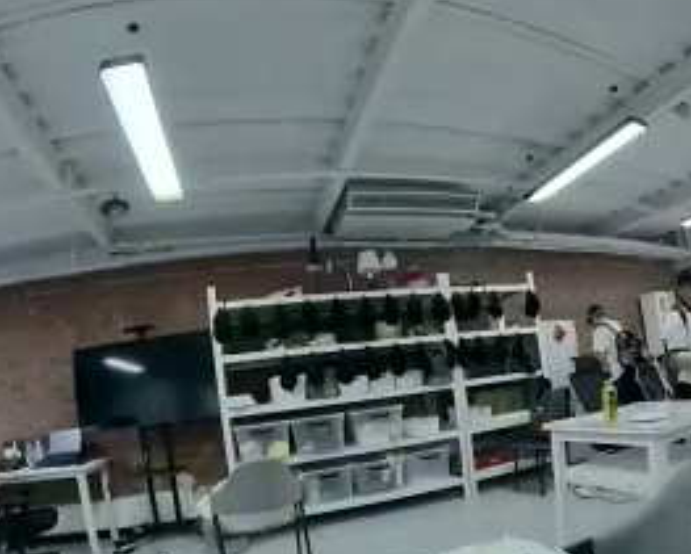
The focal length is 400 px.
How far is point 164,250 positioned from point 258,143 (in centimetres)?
149.6

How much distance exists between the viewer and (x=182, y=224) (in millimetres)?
3895

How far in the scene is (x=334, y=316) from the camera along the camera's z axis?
330.0 cm

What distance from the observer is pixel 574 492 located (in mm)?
2657

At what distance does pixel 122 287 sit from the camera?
3.580 meters

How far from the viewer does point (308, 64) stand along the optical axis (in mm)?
2363

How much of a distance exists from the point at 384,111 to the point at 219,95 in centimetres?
113.0

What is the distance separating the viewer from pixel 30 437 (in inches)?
113.23

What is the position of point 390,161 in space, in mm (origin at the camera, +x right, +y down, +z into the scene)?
(385, -1011, 3535)

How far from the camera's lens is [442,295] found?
11.683 feet

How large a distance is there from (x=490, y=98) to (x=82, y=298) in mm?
3878

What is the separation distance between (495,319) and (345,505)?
2218mm

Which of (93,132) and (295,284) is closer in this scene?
(93,132)

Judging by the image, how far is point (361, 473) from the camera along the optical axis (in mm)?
2927

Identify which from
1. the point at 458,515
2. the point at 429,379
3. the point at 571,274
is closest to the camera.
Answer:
the point at 458,515

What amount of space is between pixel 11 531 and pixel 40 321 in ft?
6.857

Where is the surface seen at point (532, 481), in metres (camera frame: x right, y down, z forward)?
(1.789, 1.817, 3.157)

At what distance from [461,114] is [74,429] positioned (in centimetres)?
422.8

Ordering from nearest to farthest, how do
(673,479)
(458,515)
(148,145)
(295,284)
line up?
(673,479), (148,145), (458,515), (295,284)

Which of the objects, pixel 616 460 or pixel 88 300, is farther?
pixel 88 300

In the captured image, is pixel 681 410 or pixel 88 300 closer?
pixel 681 410

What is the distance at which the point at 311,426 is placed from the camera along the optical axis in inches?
114.48

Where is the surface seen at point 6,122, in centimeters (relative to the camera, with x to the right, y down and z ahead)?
(-183.4, -98.8, 183.3)
